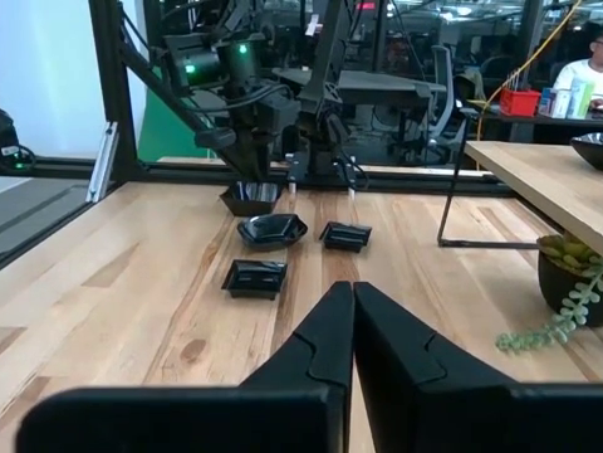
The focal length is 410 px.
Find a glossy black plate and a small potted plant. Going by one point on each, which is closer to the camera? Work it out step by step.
Glossy black plate: pixel (273, 232), depth ≈ 51.4 cm
Small potted plant: pixel (593, 296), depth ≈ 35.2 cm
Depths: 35.2 < 51.4
Closer to the camera: small potted plant
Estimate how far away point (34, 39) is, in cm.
260.4
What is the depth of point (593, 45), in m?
2.650
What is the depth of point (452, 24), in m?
3.366
